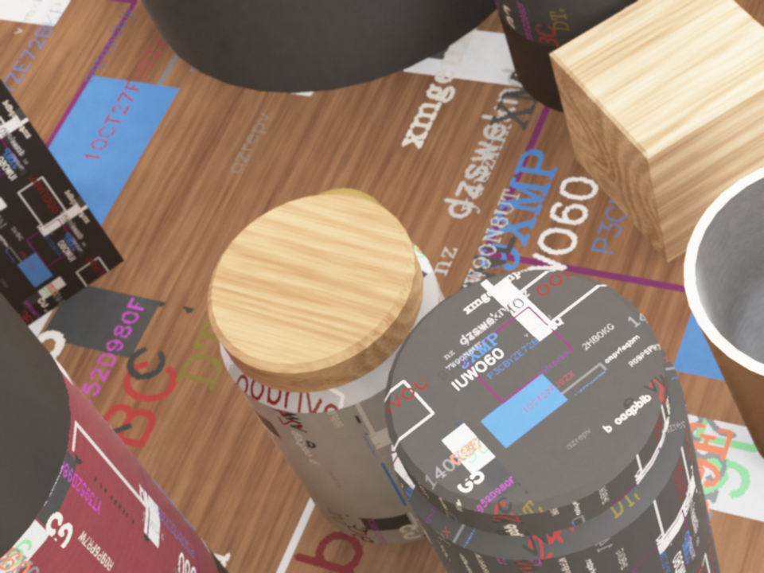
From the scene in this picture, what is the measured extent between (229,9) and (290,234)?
19.0 centimetres

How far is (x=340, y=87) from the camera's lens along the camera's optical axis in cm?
65.7

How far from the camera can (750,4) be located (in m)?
0.624

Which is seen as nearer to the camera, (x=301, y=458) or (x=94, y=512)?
(x=94, y=512)

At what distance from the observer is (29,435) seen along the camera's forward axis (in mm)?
374

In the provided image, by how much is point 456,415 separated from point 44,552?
4.37 inches

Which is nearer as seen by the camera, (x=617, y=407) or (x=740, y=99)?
(x=617, y=407)

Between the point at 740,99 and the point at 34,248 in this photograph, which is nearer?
the point at 740,99

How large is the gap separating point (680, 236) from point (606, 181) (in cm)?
3.9

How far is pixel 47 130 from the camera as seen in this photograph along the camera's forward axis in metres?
0.691

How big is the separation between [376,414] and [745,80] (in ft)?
0.580

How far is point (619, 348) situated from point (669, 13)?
0.215 meters

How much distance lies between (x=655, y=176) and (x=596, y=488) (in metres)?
0.196

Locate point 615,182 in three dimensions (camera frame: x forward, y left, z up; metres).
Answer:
(0.567, -0.086, 0.038)

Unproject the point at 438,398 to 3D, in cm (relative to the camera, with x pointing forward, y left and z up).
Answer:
(37.4, -1.4, -2.7)

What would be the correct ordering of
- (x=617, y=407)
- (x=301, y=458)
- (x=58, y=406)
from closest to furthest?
(x=617, y=407), (x=58, y=406), (x=301, y=458)

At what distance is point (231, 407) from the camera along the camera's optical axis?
0.578 m

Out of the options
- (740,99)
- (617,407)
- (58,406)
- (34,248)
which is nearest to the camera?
(617,407)

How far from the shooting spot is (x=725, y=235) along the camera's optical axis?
47.0 cm

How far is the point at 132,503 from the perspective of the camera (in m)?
0.427

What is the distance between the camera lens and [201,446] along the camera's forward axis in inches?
22.49

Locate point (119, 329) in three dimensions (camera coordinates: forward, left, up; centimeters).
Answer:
(61.4, 10.4, -1.7)

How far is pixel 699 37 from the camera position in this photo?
1.762 ft
